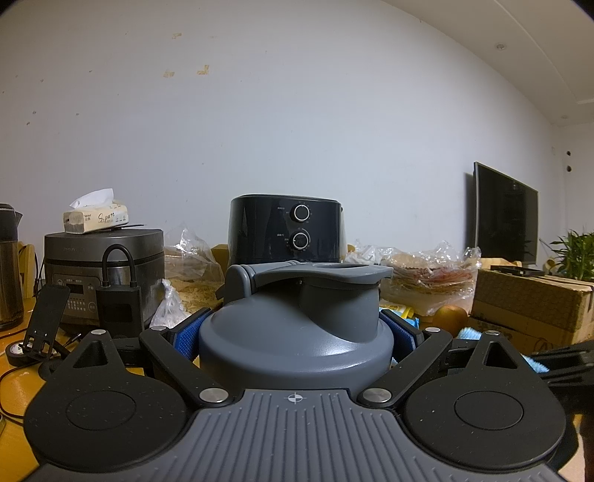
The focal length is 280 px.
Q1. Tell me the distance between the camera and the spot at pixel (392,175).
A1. 113.1 cm

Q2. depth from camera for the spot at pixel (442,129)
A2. 120.8 cm

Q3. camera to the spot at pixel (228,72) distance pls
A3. 88.6 cm

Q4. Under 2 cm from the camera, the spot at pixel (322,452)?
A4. no

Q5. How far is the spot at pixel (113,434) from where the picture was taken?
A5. 4.0 cm

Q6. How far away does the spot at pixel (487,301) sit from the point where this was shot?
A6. 40.0 cm

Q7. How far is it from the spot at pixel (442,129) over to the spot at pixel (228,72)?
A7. 108.3 cm

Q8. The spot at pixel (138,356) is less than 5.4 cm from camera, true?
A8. no

